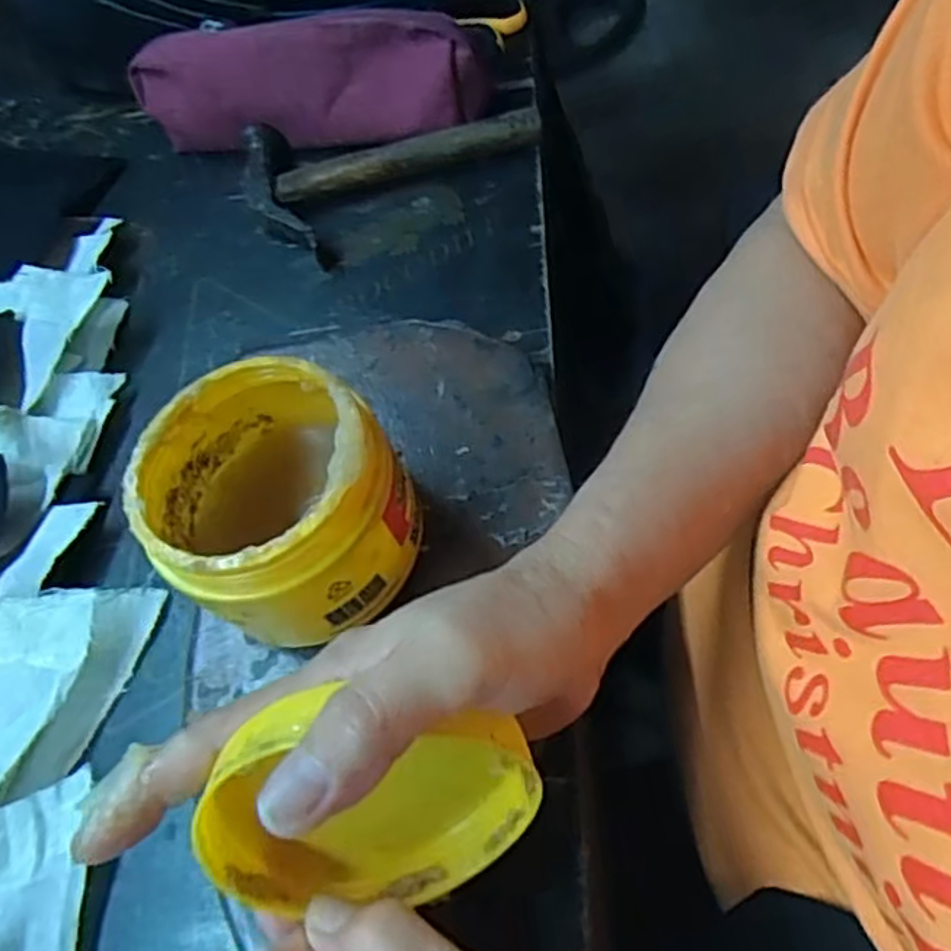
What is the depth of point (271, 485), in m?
0.28
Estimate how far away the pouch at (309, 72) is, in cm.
51.0
